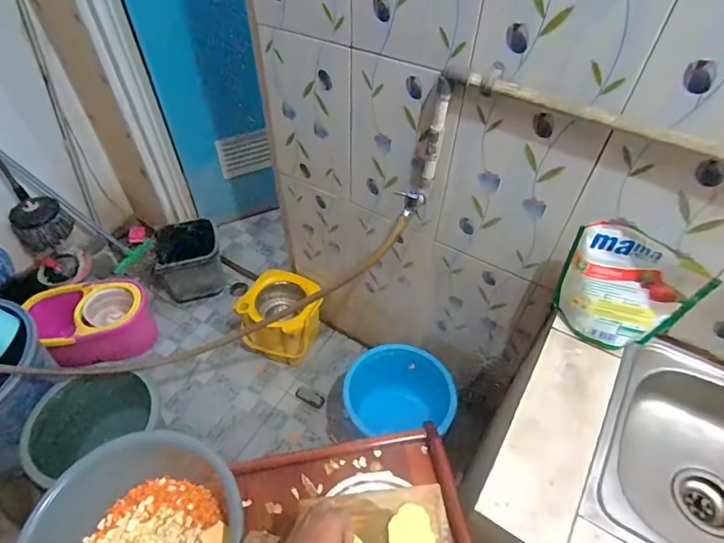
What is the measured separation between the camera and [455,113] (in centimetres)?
84.3

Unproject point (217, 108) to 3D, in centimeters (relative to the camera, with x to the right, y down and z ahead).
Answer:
(-58.0, -65.0, 174.4)

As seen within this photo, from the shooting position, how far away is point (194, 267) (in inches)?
68.79

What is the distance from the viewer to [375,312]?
57.79 inches

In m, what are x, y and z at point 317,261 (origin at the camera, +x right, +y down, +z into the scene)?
(-0.146, -0.034, 1.437)

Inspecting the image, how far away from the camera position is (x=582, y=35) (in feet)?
2.144

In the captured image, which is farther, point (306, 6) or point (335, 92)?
point (335, 92)

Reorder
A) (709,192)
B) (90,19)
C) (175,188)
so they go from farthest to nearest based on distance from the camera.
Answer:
(175,188) → (90,19) → (709,192)

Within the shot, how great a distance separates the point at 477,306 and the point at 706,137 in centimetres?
61.0

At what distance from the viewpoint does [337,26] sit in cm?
86.6

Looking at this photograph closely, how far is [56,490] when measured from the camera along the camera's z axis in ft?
2.054

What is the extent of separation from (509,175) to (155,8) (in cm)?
131.8

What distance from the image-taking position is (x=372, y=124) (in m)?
0.975

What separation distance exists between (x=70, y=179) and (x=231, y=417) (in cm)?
128.6

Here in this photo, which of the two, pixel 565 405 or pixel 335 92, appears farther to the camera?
pixel 335 92

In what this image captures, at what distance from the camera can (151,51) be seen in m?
1.492

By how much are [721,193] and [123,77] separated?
168.6cm

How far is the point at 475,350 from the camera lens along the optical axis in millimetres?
1266

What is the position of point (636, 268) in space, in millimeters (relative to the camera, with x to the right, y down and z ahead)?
(468, -5, 795)

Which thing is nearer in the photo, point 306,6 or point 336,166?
point 306,6

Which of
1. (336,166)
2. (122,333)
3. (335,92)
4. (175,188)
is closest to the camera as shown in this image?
(335,92)

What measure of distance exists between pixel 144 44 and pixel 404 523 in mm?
1619

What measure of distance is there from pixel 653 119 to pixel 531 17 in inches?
9.08
